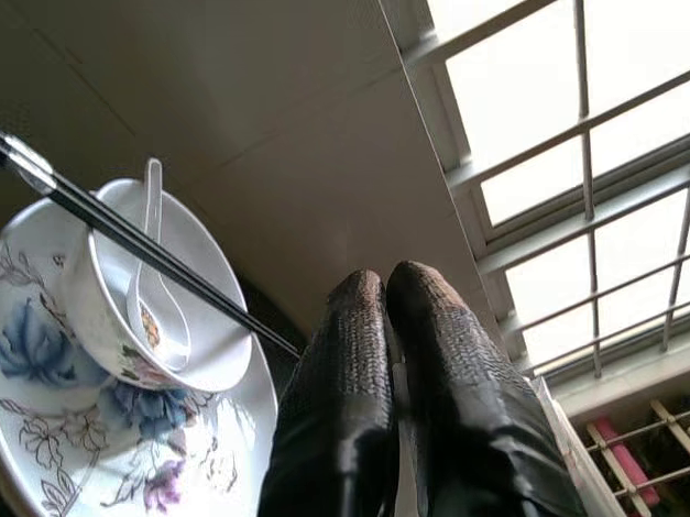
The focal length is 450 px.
the bowl at (x=87, y=309) distance to camera (inches): 7
direct distance the spoon at (x=160, y=292)–the bowl at (x=87, y=309) (inches): 3
the surface at (x=518, y=306) depth (from camera) (inches): 34
